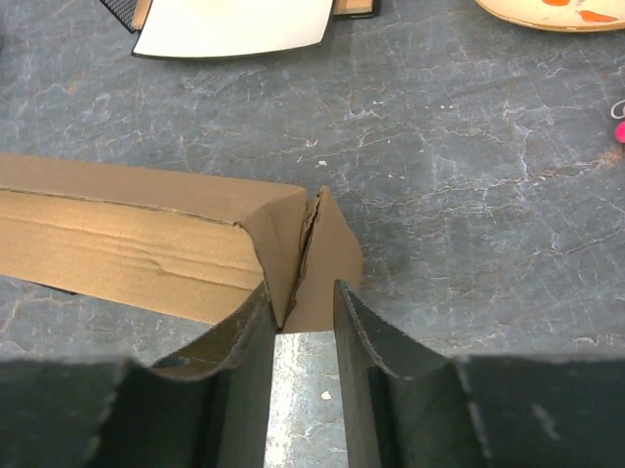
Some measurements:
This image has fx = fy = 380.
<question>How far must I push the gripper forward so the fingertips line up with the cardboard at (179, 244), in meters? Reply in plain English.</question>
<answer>For the fingertips to be even with the cardboard at (179, 244), the arm must advance 0.023 m.</answer>
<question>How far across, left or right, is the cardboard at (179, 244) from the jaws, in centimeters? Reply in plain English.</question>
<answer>The arm's lateral step to align the jaws with the cardboard at (179, 244) is 5.4 cm left.</answer>
